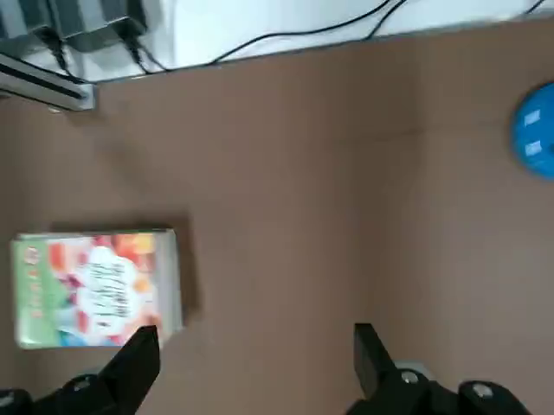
<question>How far back from point column 526, row 273 is point column 131, row 217 along the optical axis? Use cm. Roughly is fine. Tell me briefly.</question>
<answer>My estimate is 8 centimeters.</answer>
<question>How far off is point column 458, row 96 from whoever took this picture? Use cm. Roughly is fine. Tell me briefly.</question>
<answer>The camera is 47 centimeters from point column 458, row 96.</answer>
<question>How far away does point column 341, row 293 sit from the point where this was shot? Use cm. Roughly is fine. Tell me briefly.</question>
<answer>The camera is 51 centimeters from point column 341, row 293.</answer>
<question>Work out how far point column 362, row 212 is from the camera's viewpoint. Use cm. Roughly is fine. Tell me briefly.</question>
<answer>It's 50 centimeters away.</answer>
<question>How much distance separates the camera from point column 385, row 270? Use cm. Roughly is fine. Tell me briefly.</question>
<answer>Its depth is about 50 centimeters.</answer>
